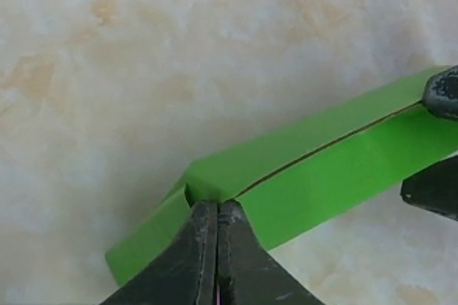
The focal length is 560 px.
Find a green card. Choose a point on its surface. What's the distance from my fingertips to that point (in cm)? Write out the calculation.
Where the fingertips would meet: pixel (217, 215), depth: about 14.9 cm
Green card: pixel (294, 178), depth: about 16.9 cm
Ahead = object depth - fingertip depth = 16.9 - 14.9 = 2.0 cm
Right of the fingertips: about 2.3 cm
Down from the fingertips: about -0.9 cm
Distance = sqrt(ahead^2 + right^2 + down^2) = sqrt(2.0^2 + 2.3^2 + (-0.9)^2) = 3.2 cm
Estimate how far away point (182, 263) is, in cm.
9.9
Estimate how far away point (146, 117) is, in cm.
24.5
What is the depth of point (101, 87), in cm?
23.9
